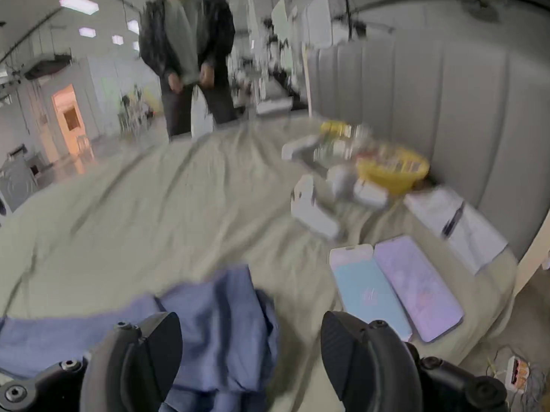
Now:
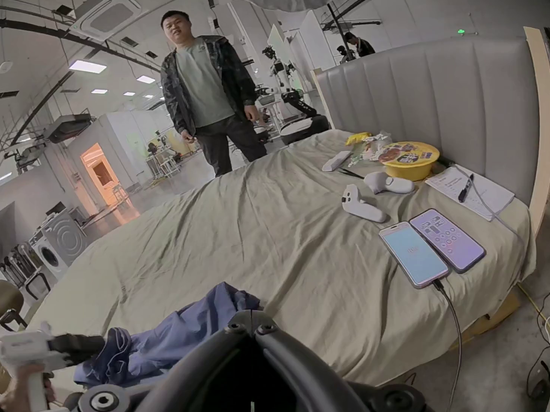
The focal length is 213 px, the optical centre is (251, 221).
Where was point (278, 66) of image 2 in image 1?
[273, 39]
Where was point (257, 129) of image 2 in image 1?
[236, 103]
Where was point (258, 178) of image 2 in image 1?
[207, 149]
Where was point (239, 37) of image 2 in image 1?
[244, 4]
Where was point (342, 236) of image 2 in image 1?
[277, 248]
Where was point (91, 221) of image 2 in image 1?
[50, 169]
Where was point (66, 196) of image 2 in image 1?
[30, 139]
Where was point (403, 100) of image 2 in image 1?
[399, 97]
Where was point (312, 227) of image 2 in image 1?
[243, 225]
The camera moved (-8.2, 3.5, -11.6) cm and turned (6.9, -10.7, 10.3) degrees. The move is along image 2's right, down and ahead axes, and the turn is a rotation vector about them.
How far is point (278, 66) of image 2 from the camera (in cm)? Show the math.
Match in image 1: (273, 39)
Lens distortion: too large to triangulate
Depth by eye ≈ 229.6 cm
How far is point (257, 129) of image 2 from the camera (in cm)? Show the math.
Match in image 1: (236, 103)
Lens distortion: too large to triangulate
Depth by eye ≈ 397.7 cm
